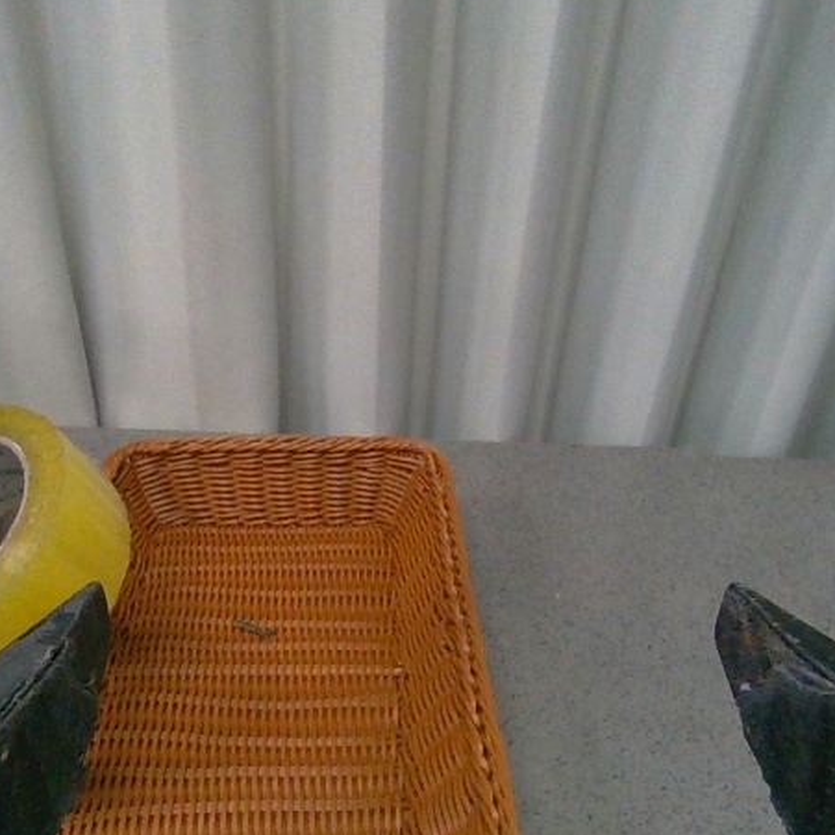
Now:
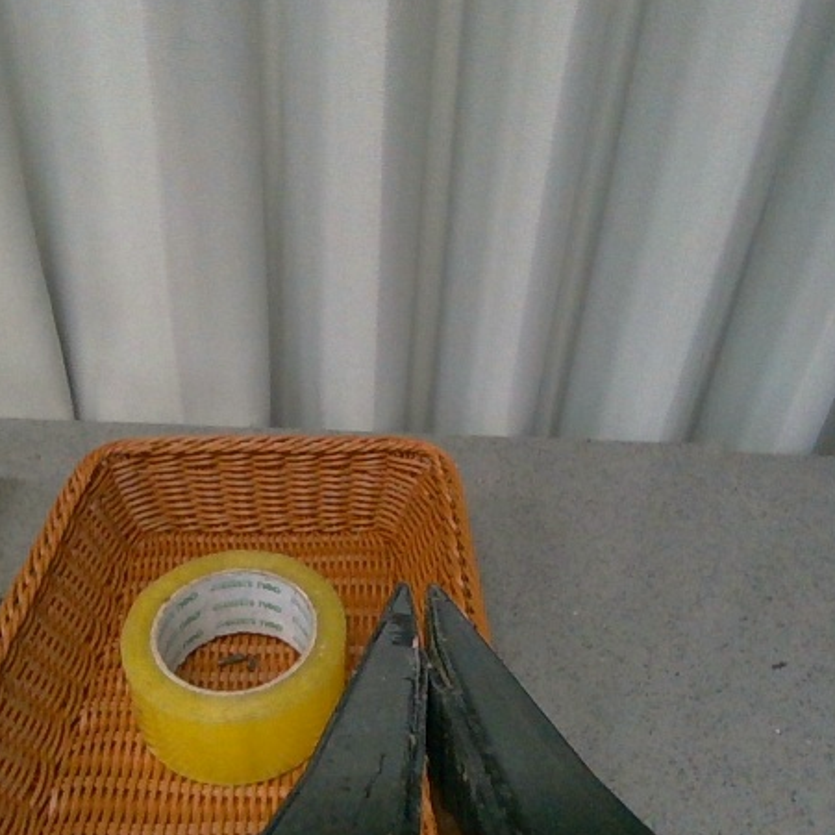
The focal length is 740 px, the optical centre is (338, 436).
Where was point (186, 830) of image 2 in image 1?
[204, 774]
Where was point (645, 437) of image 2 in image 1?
[628, 442]
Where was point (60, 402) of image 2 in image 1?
[84, 409]
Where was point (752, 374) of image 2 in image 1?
[727, 382]
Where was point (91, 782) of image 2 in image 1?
[119, 734]
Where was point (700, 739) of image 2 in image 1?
[668, 703]
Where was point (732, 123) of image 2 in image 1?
[697, 151]
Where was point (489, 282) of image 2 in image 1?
[480, 296]
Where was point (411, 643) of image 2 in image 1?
on the gripper
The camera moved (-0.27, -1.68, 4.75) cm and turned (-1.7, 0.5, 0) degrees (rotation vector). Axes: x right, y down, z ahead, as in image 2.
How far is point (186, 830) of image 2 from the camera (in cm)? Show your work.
In image 1: (204, 774)
Lens distortion: small
Corrected for the turn = (204, 774) rotated by (1.7, -0.5, 0) degrees = (199, 748)
Parallax in y = 748 − 830 = -82 px
Pixels from centre = 748 − 436 = 312 px
Depth = (focal length × move down − pixels from centre × move ahead) ÷ parallax = (740 × (-1.68) − 312 × 4.75) ÷ (-82) = (-1243.2 − 1482) ÷ (-82) = -2725.2 ÷ (-82) = 33.2 cm
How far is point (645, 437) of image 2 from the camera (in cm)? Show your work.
In image 1: (628, 442)
Lens distortion: small
Corrected for the turn = (628, 442) rotated by (1.7, -0.5, 0) degrees = (621, 420)
Parallax in x = 621 − 645 = -24 px
Pixels from centre = 621 − 338 = 283 px
Depth = (focal length × move right − pixels from centre × move ahead) ÷ parallax = (740 × (-0.27) − 283 × 4.75) ÷ (-24) = (-199.8 − 1344.25) ÷ (-24) = -1544.05 ÷ (-24) = 64.3 cm
